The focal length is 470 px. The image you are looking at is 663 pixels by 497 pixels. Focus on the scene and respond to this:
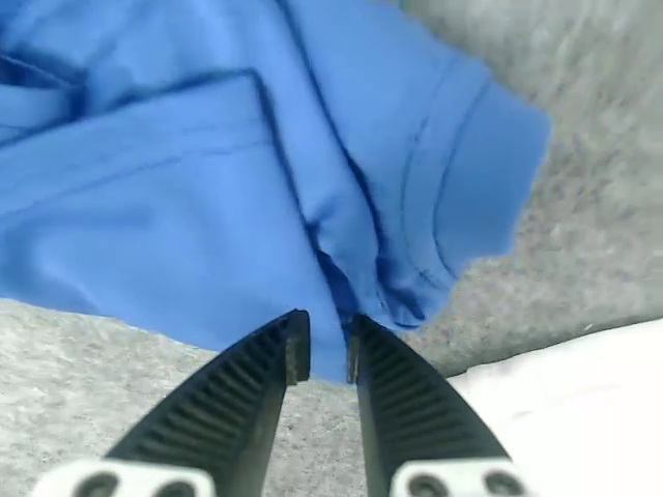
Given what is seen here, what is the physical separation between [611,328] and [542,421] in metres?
0.040

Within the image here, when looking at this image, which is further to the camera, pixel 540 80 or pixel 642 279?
pixel 642 279

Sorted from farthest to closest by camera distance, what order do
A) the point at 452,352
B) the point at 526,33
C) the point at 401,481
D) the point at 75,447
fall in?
the point at 75,447
the point at 452,352
the point at 526,33
the point at 401,481

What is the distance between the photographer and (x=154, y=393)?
195 mm

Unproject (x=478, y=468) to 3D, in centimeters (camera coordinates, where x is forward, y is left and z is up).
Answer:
(7.6, -2.2, -3.6)

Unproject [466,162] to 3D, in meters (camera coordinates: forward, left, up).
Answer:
(0.130, -0.035, 0.024)

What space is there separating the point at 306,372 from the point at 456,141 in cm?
7.5

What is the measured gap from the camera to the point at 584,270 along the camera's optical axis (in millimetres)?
150

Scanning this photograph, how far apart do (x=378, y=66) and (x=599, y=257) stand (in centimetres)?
9.1

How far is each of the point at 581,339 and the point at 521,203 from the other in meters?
0.056

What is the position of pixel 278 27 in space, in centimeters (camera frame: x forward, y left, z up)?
(11.9, 1.6, 5.6)

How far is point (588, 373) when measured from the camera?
15.6cm

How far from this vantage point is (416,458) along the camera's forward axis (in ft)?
0.267

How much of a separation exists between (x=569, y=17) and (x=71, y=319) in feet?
0.620

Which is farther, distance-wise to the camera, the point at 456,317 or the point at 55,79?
the point at 456,317

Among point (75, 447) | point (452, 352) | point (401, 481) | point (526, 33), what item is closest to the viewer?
point (401, 481)

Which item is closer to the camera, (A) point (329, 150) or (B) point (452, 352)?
(A) point (329, 150)

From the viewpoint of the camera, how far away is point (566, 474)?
169mm

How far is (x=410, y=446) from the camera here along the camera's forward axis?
0.084 m

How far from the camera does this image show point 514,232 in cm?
14.5

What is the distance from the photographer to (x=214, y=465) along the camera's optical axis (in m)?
0.079

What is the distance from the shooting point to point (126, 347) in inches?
7.21

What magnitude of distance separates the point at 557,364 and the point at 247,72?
134mm
